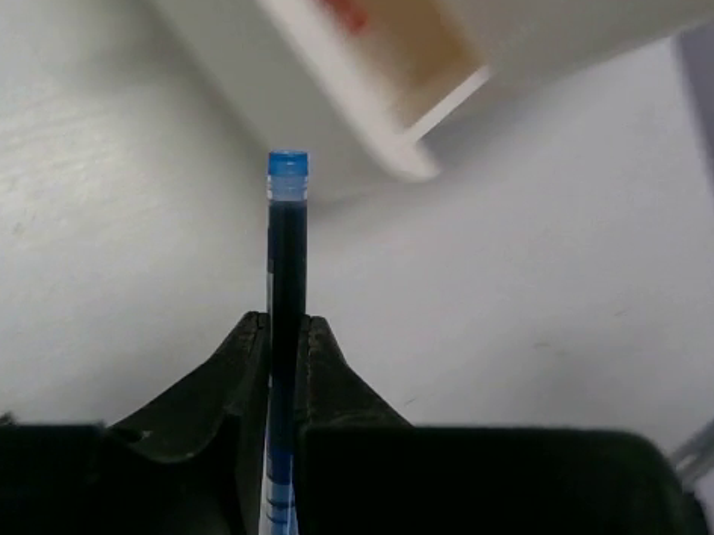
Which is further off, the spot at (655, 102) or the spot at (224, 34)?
The spot at (655, 102).
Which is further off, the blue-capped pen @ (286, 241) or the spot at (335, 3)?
The spot at (335, 3).
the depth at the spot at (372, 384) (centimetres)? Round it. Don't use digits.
Thirty-seven centimetres.
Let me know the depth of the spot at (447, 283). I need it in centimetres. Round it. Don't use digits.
Forty centimetres.
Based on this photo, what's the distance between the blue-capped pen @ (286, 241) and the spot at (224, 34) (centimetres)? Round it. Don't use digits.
Twelve centimetres.
